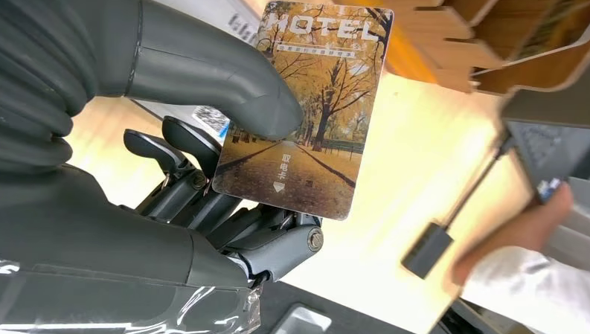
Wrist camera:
Input: Measured from the camera, is the card located at (x=306, y=105) farther than point (x=576, y=1)? Return a boolean.
Output: False
Input: Taking point (x=301, y=63) as the closer one, how much farther is point (x=479, y=156)? (in metres)
Output: 0.283
Input: Is it the case that point (x=322, y=91) lies farther from the camera than point (x=387, y=174)? Return a boolean.
Output: False
Input: Length of the straight line joining the card located at (x=306, y=105) and point (x=301, y=63)? (in metres)
Output: 0.017
Input: How far away does point (x=292, y=181) sit from the point where this was shot? (in metres)
Output: 0.124
Input: Estimate how far from the lens point (x=286, y=151) is. (in metres)
Output: 0.125
